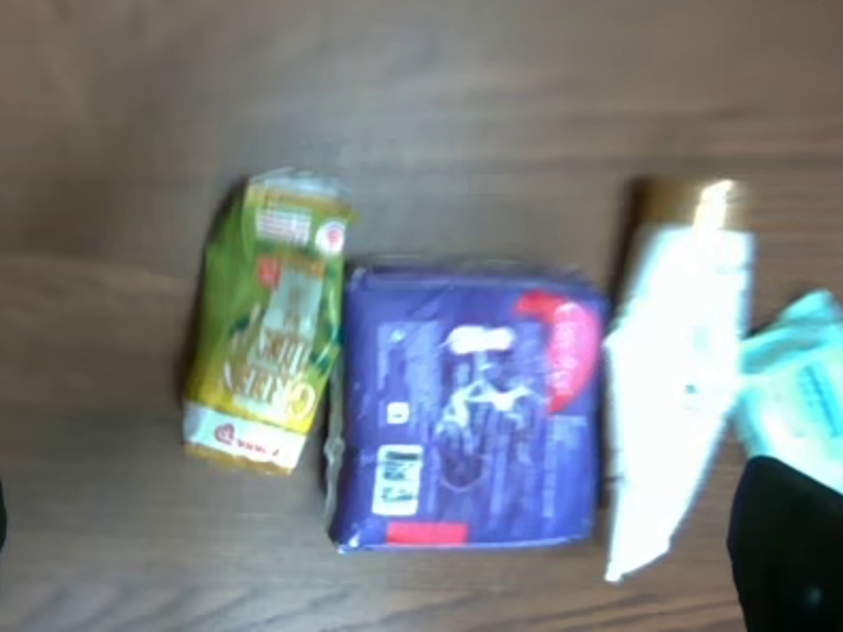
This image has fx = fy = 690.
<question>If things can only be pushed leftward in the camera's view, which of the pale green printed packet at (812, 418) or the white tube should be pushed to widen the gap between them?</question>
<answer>the white tube</answer>
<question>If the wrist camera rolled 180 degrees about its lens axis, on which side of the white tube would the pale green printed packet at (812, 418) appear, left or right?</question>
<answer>left</answer>
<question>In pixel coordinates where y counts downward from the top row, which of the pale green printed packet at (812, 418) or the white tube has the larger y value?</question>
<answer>the pale green printed packet</answer>
